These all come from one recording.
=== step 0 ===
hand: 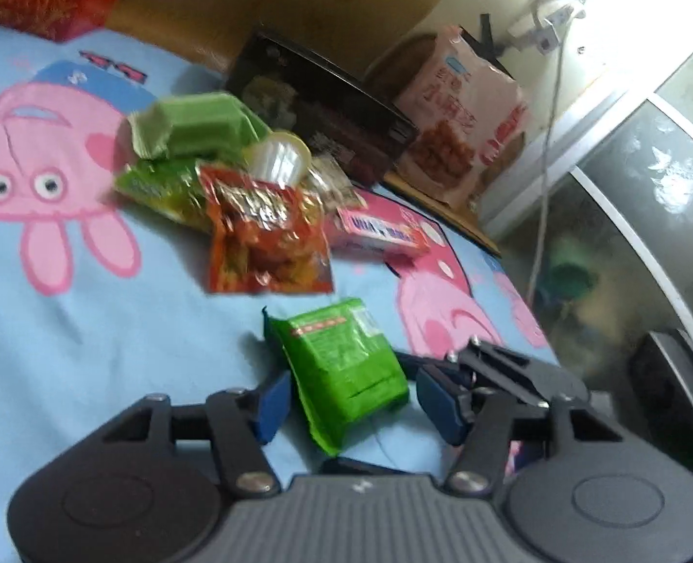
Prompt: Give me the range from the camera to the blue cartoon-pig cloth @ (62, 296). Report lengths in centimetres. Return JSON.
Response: {"value_cm": 10.7}

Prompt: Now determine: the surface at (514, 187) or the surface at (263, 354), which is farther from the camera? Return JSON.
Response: {"value": "surface at (514, 187)"}

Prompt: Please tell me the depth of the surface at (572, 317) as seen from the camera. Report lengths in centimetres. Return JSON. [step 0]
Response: {"value_cm": 60.5}

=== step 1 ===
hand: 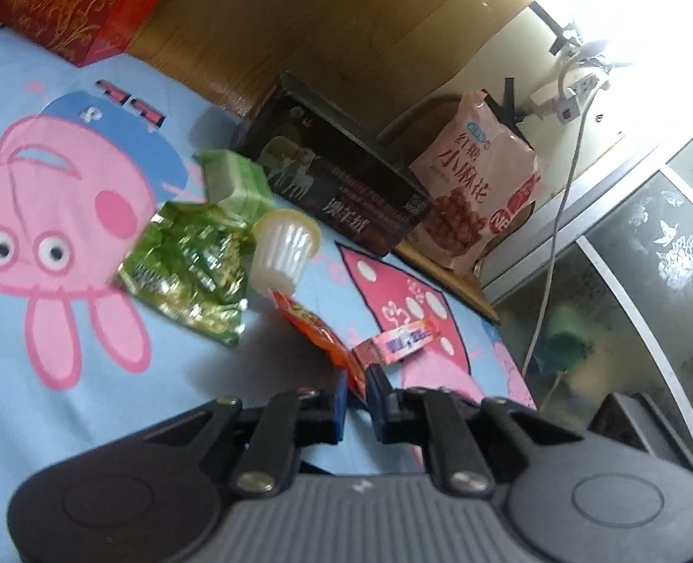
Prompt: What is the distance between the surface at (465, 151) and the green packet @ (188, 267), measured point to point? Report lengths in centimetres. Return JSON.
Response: {"value_cm": 41.0}

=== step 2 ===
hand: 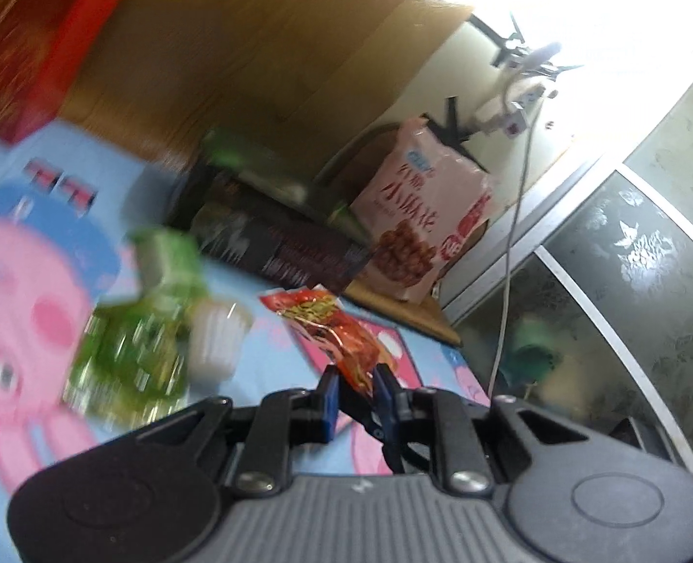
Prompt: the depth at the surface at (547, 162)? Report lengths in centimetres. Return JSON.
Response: {"value_cm": 64.9}

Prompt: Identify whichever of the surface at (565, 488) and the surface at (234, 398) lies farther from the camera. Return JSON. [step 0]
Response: {"value": "surface at (234, 398)"}

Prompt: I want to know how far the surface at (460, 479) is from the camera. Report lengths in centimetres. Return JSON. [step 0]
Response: {"value_cm": 5.9}

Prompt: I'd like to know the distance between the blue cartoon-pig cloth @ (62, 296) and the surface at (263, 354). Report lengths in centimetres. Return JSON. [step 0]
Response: {"value_cm": 9.3}

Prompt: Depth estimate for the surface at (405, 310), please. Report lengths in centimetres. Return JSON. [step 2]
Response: {"value_cm": 54.7}

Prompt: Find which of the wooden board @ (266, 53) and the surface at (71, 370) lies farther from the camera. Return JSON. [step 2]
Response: {"value": "wooden board @ (266, 53)"}

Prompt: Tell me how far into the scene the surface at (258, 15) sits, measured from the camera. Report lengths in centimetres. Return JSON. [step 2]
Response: {"value_cm": 30.8}

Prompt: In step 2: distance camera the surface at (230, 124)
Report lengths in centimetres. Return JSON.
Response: {"value_cm": 39.5}

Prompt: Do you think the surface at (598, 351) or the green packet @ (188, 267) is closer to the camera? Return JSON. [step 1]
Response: {"value": "green packet @ (188, 267)"}

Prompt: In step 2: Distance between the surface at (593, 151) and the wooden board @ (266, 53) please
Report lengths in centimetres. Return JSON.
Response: {"value_cm": 68.7}

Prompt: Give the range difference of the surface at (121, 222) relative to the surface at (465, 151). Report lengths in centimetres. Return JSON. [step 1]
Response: {"value_cm": -28.9}

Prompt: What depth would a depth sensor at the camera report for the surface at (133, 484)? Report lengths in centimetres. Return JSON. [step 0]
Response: {"value_cm": 5.3}

